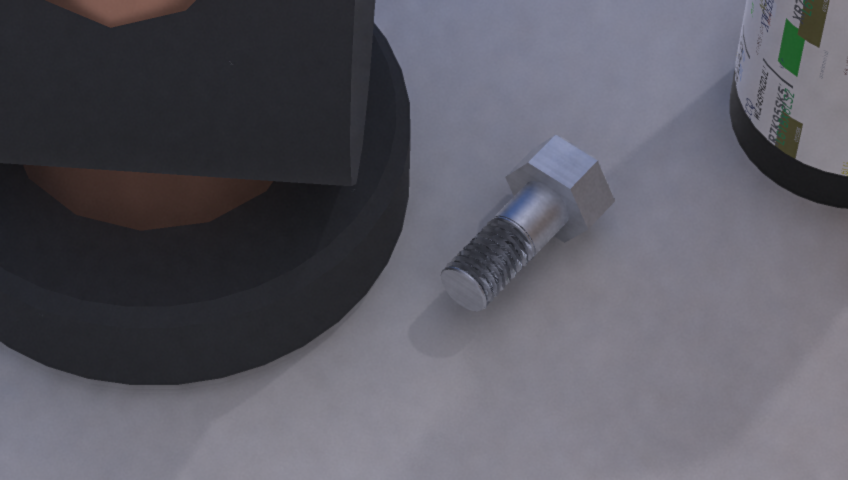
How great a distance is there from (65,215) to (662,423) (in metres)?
0.168

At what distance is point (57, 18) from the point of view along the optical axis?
63.9 cm

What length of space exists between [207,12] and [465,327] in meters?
0.140

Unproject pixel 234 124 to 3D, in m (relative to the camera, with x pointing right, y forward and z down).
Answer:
(-0.046, 0.653, -0.028)

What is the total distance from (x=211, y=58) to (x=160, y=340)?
0.094 metres

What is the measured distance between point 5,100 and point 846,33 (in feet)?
0.721

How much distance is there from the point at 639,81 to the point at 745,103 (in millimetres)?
40

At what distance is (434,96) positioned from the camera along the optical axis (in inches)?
30.86

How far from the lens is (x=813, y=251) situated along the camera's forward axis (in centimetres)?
75.4

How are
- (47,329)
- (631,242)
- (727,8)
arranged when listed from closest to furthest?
(47,329), (631,242), (727,8)

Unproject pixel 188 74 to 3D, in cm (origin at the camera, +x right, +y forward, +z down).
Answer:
(-5.6, 64.3, -4.0)

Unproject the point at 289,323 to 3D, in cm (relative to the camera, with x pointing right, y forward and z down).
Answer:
(-3.6, 71.4, 2.2)

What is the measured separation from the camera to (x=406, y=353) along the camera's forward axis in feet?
2.397

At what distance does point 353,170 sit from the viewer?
2.233ft

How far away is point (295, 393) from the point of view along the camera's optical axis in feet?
2.370

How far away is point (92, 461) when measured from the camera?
2.324ft

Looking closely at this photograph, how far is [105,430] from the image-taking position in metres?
0.714

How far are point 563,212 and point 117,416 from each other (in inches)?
5.27

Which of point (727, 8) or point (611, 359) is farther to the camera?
point (727, 8)

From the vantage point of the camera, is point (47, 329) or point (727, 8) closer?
point (47, 329)

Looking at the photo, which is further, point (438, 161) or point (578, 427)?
point (438, 161)

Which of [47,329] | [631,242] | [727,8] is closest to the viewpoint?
[47,329]

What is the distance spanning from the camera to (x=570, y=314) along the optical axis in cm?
73.9
